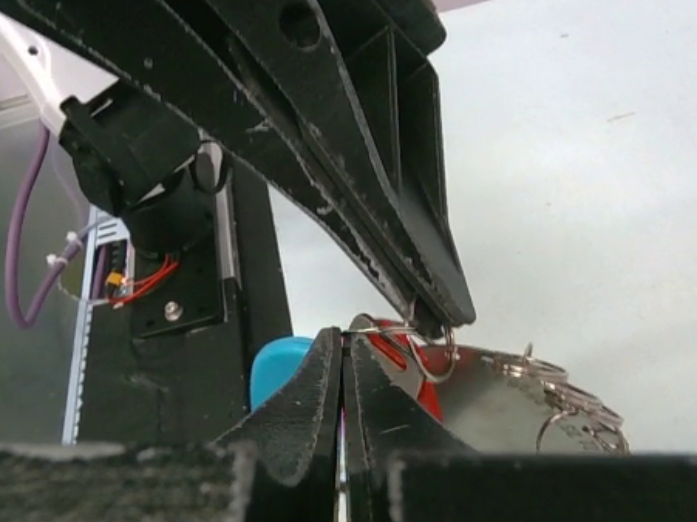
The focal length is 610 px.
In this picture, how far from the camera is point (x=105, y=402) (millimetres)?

The camera is 414 mm from point (x=105, y=402).

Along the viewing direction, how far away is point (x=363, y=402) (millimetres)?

Roughly 96 mm from the viewpoint.

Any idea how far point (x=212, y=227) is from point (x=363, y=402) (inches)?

I'd say 16.6 in.

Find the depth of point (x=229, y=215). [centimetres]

About 51.9 cm.

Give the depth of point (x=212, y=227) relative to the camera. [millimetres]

Estimated at 498 mm.

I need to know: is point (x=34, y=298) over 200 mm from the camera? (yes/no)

yes

